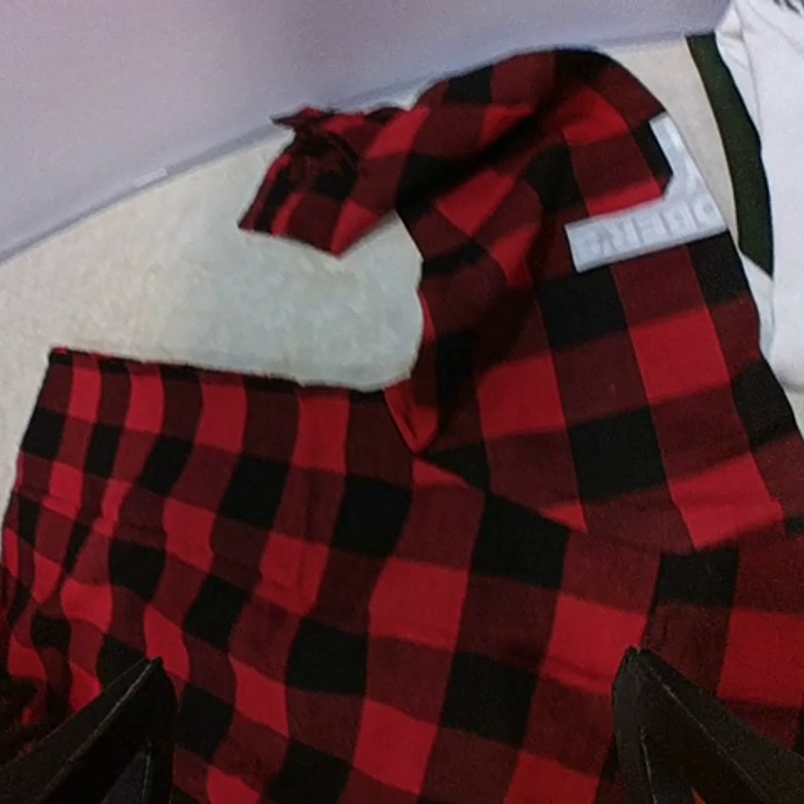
Query: How far is the plaid cloth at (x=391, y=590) from the end of the gripper fingers, in inches? Use a full sentence.
Result: From the end effector fingertips to the plaid cloth it is 6.5 inches.
